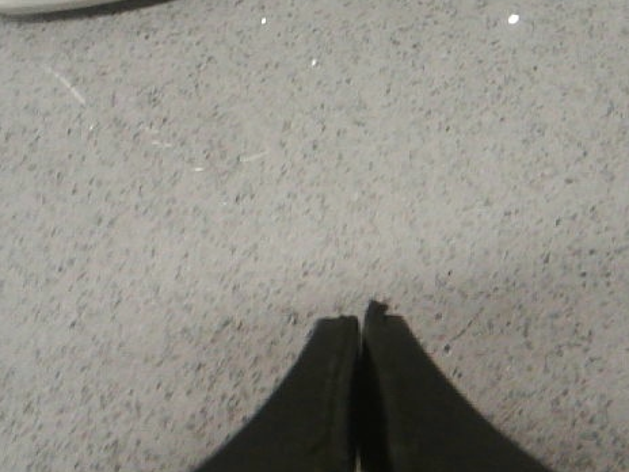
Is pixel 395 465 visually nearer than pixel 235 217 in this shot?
Yes

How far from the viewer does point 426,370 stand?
0.099 meters

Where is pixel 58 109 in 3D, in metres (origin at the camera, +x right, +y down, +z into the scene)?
(-0.127, -0.064, 0.341)

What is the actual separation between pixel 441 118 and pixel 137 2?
176mm

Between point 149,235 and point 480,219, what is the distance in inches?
5.85

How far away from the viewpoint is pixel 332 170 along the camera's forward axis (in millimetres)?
305

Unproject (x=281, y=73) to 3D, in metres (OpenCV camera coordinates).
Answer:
(-0.016, -0.080, 0.328)

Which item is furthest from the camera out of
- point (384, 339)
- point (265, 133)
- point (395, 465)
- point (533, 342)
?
point (265, 133)

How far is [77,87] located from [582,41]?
0.251 m

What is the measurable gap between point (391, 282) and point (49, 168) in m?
0.174

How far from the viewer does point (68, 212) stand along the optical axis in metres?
0.319

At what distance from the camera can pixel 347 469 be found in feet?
0.276

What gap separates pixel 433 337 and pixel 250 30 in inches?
7.15

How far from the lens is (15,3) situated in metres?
0.335

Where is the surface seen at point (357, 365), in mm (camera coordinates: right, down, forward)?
(7, 21, 110)

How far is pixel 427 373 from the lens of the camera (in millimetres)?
98

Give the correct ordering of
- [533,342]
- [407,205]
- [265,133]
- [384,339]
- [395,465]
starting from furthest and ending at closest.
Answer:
[265,133]
[407,205]
[533,342]
[384,339]
[395,465]

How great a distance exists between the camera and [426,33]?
0.324 metres

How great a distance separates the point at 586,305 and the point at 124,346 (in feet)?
0.634

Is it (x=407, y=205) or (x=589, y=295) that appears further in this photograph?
(x=407, y=205)

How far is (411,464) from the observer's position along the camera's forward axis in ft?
0.239

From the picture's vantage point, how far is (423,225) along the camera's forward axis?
288mm

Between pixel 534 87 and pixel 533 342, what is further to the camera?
pixel 534 87
